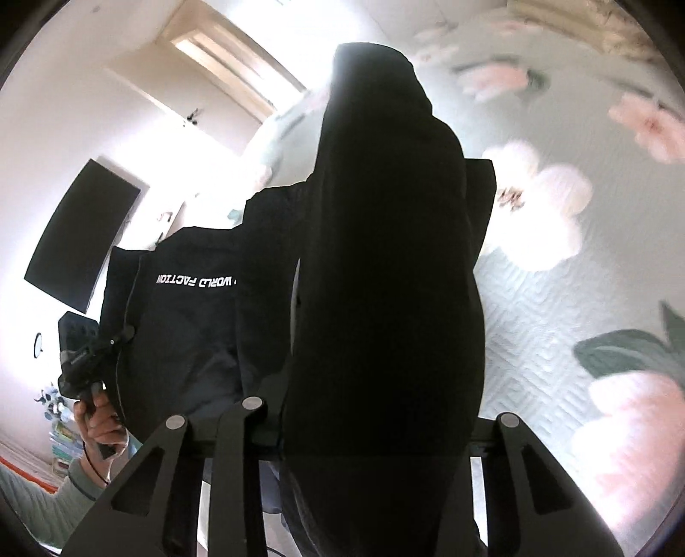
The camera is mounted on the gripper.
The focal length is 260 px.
**Question:** Which one's further back, the point at x=228, y=140 or the point at x=238, y=433?
[A] the point at x=238, y=433
[B] the point at x=228, y=140
**Answer:** B

**Question:** How far are the point at x=544, y=264 and the point at x=238, y=433 from each other?
[A] 11.0 inches
[B] 19.2 inches
**Answer:** A

**Question:** Depth of the point at x=178, y=178 minus depth of the point at x=274, y=130?
[A] 9.0 inches
[B] 15.4 inches
[C] 26.2 inches
**Answer:** C

**Question:** Can you see whether the point at x=312, y=117 or the point at x=518, y=232 is farther from the camera?
[A] the point at x=518, y=232
[B] the point at x=312, y=117
**Answer:** B

**Question:** How far is the point at x=312, y=117 away from the point at x=274, y=130?
[A] 26.0 inches
[B] 12.4 inches
[C] 2.8 inches
[D] 5.9 inches
**Answer:** B

**Question:** From the point at x=518, y=232, how far is the point at x=228, y=140?
[A] 94.8 inches
[B] 47.7 inches
**Answer:** A

**Question:** What depth would a depth sensor at the camera report for the point at x=544, y=264?
[A] 4.7 inches
[B] 8.1 inches
[C] 2.7 inches
[D] 1.6 inches
**Answer:** B

